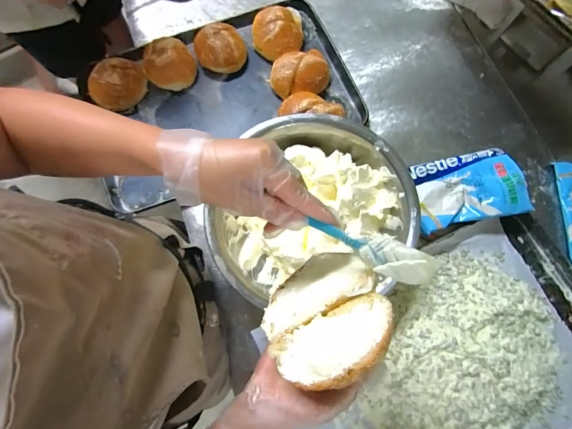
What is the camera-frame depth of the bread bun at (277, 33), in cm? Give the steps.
Edge pixels: (273, 5), (273, 61)
Real span across the view ≈ 13.8 cm
Span in pixels = 61 − 5 = 56 px
Focal length ≈ 300 px
Depth = focal length × real span / span in pixels = 300 × 13.8 / 56 = 73.9 cm
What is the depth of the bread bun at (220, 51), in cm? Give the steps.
Edge pixels: (193, 48), (246, 48)
Real span across the view ≈ 12.9 cm
Span in pixels = 246 − 193 = 53 px
Depth = focal length × real span / span in pixels = 300 × 12.9 / 53 = 73.0 cm
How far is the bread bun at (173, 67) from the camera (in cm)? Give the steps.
Edge pixels: (142, 64), (197, 64)
Real span across the view ≈ 13.3 cm
Span in pixels = 197 − 142 = 55 px
Depth = focal length × real span / span in pixels = 300 × 13.3 / 55 = 72.5 cm
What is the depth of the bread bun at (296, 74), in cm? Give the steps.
Edge pixels: (270, 74), (330, 74)
Real span across the view ≈ 14.1 cm
Span in pixels = 330 − 270 = 60 px
Depth = focal length × real span / span in pixels = 300 × 14.1 / 60 = 70.5 cm
